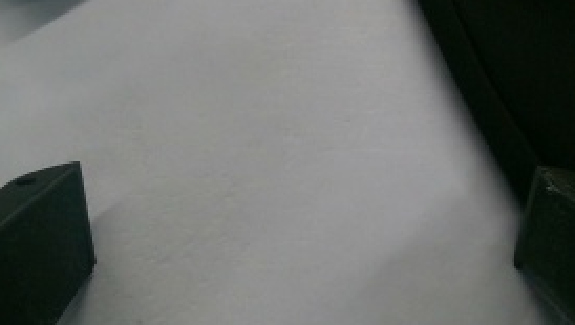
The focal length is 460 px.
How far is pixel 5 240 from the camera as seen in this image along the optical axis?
61 mm

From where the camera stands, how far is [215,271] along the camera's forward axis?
0.302ft

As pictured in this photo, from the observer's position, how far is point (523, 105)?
0.341ft

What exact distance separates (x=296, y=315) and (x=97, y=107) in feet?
0.224

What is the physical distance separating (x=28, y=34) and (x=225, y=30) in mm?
52

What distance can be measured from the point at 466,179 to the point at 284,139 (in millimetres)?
43

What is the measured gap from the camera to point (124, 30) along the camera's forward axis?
0.122 metres

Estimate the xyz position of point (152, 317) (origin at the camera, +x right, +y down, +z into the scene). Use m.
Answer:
(-0.027, 0.031, 0.087)

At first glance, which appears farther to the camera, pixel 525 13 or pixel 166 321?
pixel 525 13

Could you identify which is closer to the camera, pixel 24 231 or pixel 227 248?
pixel 24 231

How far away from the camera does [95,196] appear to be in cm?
9.9

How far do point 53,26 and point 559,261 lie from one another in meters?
0.129

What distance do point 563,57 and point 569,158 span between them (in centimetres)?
2.6

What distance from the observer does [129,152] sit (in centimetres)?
10.5

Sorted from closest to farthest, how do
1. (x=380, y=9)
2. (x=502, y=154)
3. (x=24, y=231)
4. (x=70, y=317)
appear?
(x=24, y=231)
(x=70, y=317)
(x=502, y=154)
(x=380, y=9)

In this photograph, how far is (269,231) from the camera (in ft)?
0.317

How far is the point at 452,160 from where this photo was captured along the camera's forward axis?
0.351 feet

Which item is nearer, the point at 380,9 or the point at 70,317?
the point at 70,317

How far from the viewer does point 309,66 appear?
118mm

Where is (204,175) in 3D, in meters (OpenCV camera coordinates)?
(-0.019, 0.003, 0.103)

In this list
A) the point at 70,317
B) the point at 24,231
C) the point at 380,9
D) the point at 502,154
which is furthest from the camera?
the point at 380,9

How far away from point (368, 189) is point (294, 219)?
18 millimetres

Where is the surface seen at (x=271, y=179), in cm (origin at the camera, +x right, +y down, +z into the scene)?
(-0.4, 0.4, 10.3)
